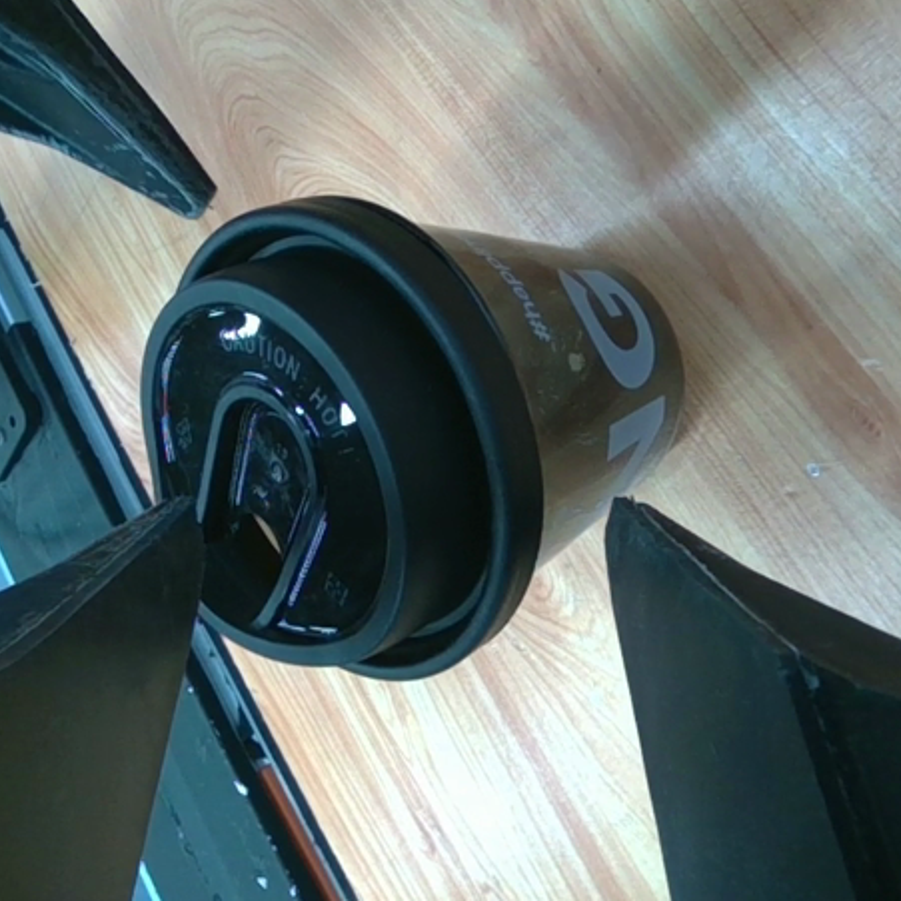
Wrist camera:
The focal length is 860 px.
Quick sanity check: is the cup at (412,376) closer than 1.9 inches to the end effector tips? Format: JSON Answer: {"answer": true}
